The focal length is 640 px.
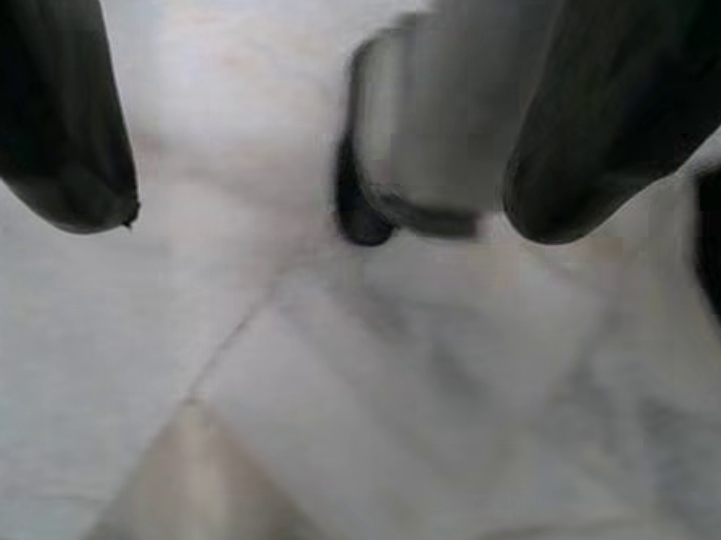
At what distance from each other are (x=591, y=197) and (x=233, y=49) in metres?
0.56

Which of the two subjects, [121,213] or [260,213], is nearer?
[121,213]

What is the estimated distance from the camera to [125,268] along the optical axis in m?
0.58

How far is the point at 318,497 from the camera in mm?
588

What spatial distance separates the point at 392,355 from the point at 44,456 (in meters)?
0.33

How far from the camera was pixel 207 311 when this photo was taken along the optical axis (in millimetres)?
585

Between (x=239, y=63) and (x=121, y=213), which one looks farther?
(x=239, y=63)

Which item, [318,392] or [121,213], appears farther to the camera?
[318,392]

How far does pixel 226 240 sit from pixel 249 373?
124 mm

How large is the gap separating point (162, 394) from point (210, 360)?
0.177 feet

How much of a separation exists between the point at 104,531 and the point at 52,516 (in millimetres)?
49

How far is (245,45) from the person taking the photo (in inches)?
23.33

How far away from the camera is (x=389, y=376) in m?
0.60

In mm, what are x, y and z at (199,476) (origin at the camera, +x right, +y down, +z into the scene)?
(-148, 189, 578)

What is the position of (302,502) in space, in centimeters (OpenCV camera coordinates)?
(-5.4, 21.4, 58.7)

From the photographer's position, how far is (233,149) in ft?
1.94

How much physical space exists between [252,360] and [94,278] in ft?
0.54

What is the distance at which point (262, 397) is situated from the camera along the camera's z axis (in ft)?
1.93

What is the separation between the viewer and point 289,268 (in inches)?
23.38

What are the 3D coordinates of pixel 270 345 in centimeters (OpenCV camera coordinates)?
(-8.4, 7.0, 59.0)

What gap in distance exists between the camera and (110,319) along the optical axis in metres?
0.58
